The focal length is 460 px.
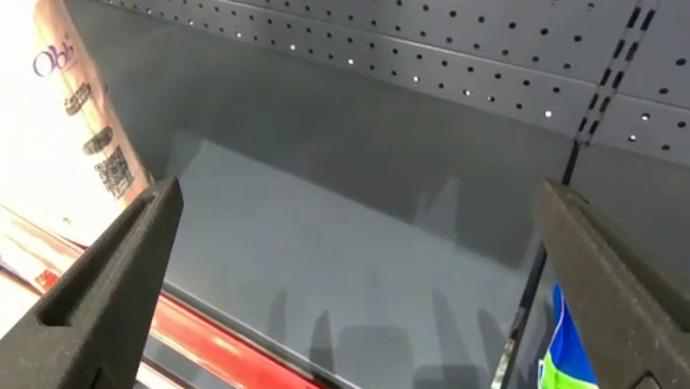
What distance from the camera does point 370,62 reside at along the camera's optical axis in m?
0.467

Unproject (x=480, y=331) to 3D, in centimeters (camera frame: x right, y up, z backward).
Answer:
(8.7, -8.9, -29.7)

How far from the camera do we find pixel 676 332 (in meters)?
0.077

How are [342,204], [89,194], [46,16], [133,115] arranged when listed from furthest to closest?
[133,115], [342,204], [89,194], [46,16]

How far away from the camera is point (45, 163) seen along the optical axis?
27.8 cm

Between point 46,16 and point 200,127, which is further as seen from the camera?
point 200,127

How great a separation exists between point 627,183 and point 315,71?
1.007 ft

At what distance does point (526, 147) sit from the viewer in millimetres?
409

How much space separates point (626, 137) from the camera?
397 mm

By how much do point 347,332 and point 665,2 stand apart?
0.308m

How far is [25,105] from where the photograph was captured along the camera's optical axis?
9.77 inches

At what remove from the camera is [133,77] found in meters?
0.490

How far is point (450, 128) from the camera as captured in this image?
16.78 inches

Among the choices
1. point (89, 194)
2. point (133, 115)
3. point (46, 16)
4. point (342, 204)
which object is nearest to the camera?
point (46, 16)

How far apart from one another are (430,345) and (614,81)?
0.841 feet

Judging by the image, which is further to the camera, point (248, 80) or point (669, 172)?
point (248, 80)

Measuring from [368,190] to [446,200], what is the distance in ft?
0.207

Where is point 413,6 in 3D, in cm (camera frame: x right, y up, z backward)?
(5.9, 16.4, -40.6)

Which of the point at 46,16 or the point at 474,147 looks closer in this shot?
the point at 46,16

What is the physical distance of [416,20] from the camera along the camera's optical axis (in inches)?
16.31

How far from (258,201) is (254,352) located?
0.127 metres

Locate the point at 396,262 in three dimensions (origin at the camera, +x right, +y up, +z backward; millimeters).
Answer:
(37, -50, -333)

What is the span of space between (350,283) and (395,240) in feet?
0.162
